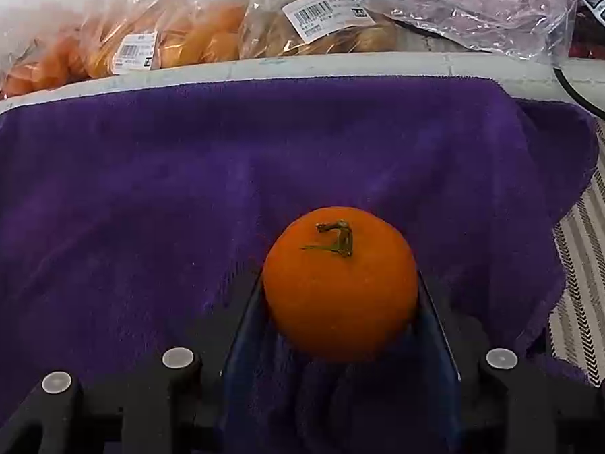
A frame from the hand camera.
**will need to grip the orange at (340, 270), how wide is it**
39 mm

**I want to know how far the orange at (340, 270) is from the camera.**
96 mm

